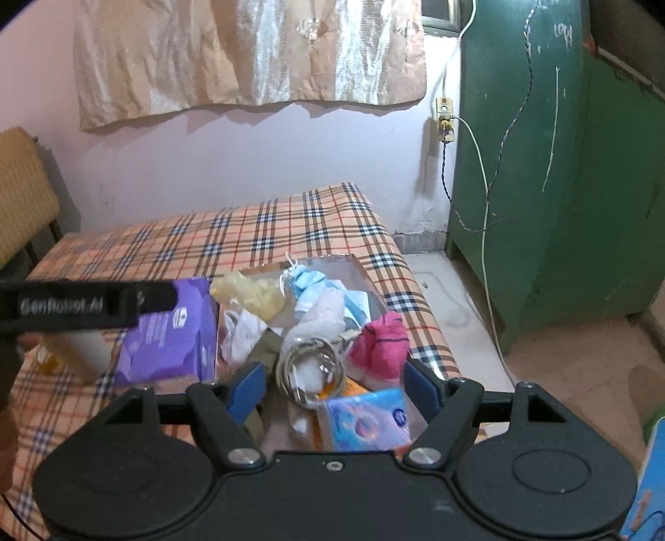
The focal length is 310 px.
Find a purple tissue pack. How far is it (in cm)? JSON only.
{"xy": [169, 352], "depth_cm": 25.7}
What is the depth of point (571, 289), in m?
0.687
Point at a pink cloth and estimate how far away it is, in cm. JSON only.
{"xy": [379, 352], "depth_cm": 27.9}
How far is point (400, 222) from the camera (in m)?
1.205
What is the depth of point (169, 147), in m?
0.924
